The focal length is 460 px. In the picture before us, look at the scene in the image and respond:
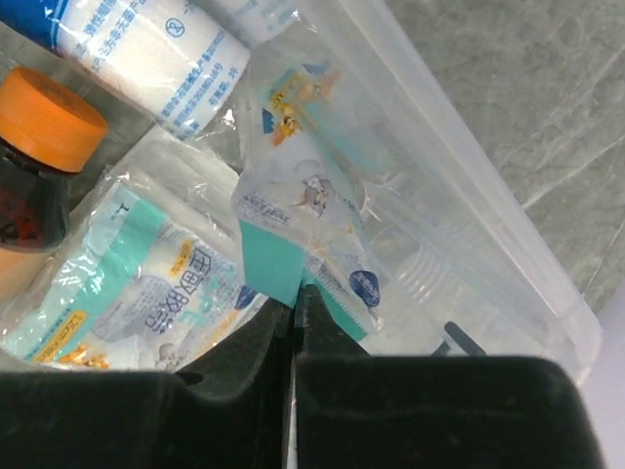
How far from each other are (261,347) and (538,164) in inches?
9.01

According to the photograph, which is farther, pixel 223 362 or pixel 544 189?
pixel 544 189

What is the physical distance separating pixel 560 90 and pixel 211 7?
0.617ft

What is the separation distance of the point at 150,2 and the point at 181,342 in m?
0.118

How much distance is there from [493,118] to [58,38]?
194 millimetres

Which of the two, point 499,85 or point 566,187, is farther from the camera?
point 566,187

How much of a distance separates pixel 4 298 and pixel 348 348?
0.112 meters

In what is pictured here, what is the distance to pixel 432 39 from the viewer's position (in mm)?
198

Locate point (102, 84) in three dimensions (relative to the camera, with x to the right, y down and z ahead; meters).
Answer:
(-0.059, -0.043, 0.131)

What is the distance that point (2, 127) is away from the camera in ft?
0.400

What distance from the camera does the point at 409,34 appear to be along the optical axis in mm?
192

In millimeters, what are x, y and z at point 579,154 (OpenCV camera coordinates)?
(159, -47, 271)

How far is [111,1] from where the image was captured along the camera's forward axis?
115 mm

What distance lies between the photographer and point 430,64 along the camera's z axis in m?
0.203

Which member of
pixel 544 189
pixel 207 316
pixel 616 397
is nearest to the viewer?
pixel 207 316

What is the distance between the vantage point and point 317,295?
0.128 meters

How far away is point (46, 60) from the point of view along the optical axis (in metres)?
0.147

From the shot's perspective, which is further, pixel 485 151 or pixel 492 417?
pixel 485 151

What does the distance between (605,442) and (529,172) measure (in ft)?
0.960

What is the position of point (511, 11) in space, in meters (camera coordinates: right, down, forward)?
(0.090, -0.101, 0.206)

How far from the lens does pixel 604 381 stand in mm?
412

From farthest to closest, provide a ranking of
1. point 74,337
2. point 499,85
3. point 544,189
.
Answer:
point 544,189
point 499,85
point 74,337

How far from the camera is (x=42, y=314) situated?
153mm
